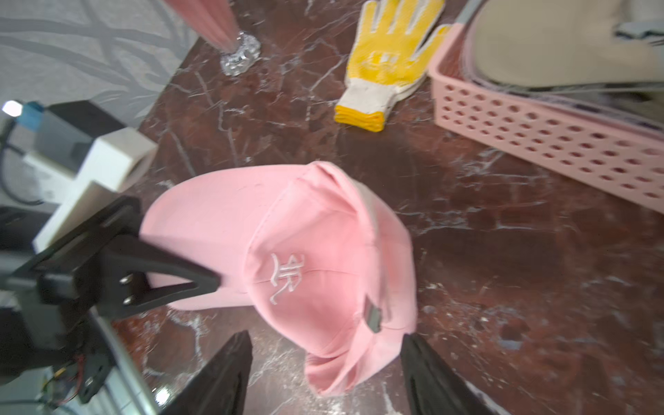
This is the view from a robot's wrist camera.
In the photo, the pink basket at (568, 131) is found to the right of the gripper.
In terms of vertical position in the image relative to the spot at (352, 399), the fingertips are further up.
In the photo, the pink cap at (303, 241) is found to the left of the gripper.
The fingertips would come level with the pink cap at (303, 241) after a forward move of 0.112 m.
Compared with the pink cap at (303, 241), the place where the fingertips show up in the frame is lower.
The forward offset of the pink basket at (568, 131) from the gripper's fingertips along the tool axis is 0.138 m.
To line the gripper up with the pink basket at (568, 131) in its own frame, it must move 0.055 m up.
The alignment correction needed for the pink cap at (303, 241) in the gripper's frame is 0.020 m left and 0.029 m down.
